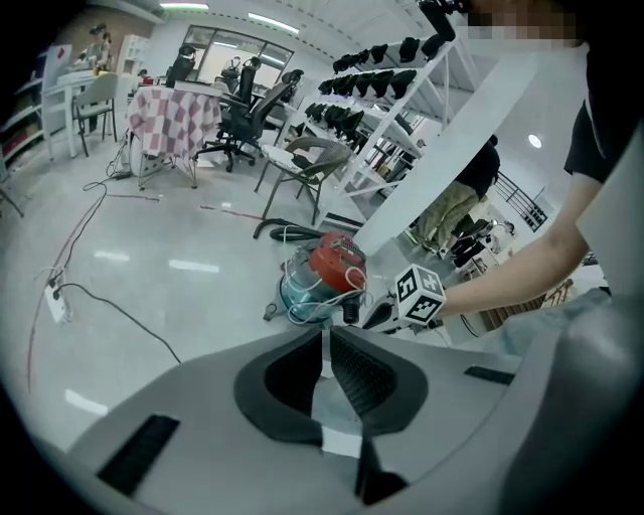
1. Distance from point (391, 222) to the vacuum cleaner at (327, 271)?
[1] 50.2cm
[2] 104.1cm
[2] 104.1cm
2. What distance is the vacuum cleaner at (327, 271) from the camera at?
[1] 101.0cm
[2] 49.1cm
[2] 49.1cm
3. Find the distance between point (391, 222) and the camera.
[1] 127.4cm
[2] 73.5cm
[1] 127.4cm
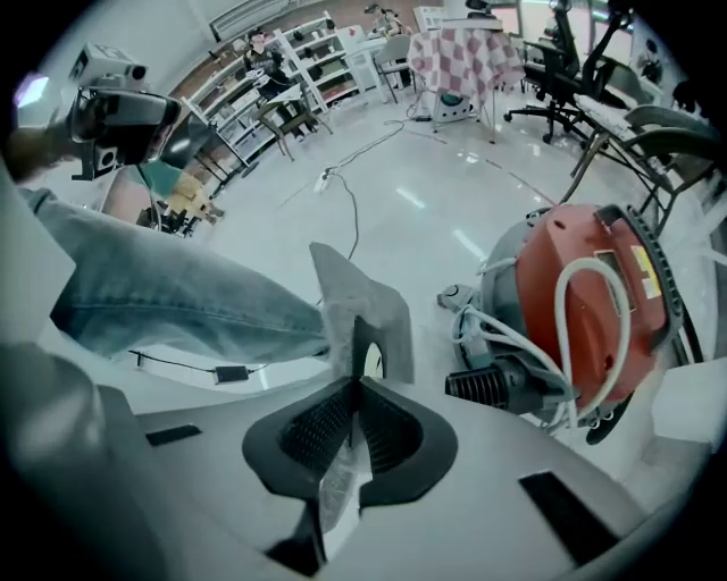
4. Distance from point (283, 257) to point (253, 146)?
[1] 458.0cm
[2] 226.2cm
[3] 321.9cm
[4] 159.0cm
[3] 321.9cm
5. What distance is point (283, 257) from the camera at?
[1] 409.0cm
[2] 191.2cm
[3] 89.4cm
[4] 874.8cm
[3] 89.4cm
6. Find the distance between point (278, 142) and the camera.
[1] 254.1cm
[2] 173.4cm
[2] 173.4cm
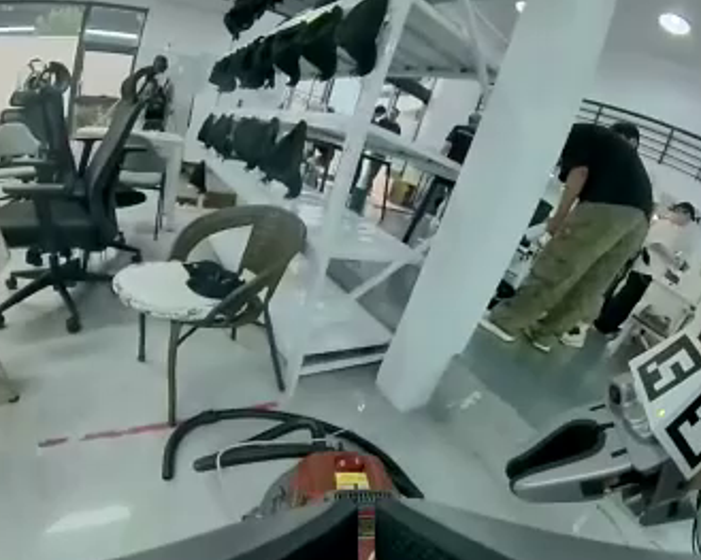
7. Distance from the white pillar at (529, 169) to the wicker chair at (256, 248)?
[1] 204.5cm
[2] 48.4cm
[3] 99.5cm
[3] 99.5cm
8. What distance is the white pillar at (529, 169) from the camera at?
[1] 176.3cm
[2] 102.1cm
[2] 102.1cm
9. Find the distance between the wicker chair at (256, 248) and the camera.
[1] 118.3cm
[2] 215.3cm
[1] 118.3cm
